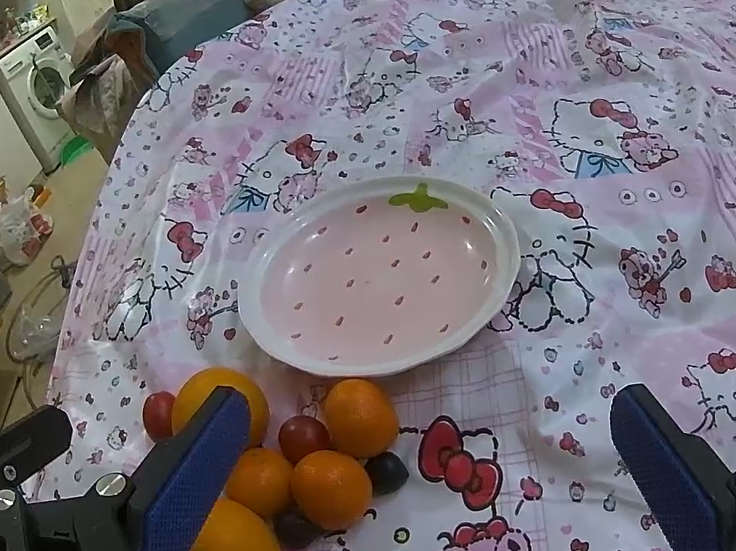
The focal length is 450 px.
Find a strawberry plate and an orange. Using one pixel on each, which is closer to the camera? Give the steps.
Strawberry plate: at (379, 282), depth ≈ 32.9 cm
Orange: at (230, 541), depth ≈ 16.2 cm
Depths: 16.2 < 32.9
Closer: orange
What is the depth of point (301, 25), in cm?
63.5
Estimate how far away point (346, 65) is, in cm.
57.3
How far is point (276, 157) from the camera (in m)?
0.447
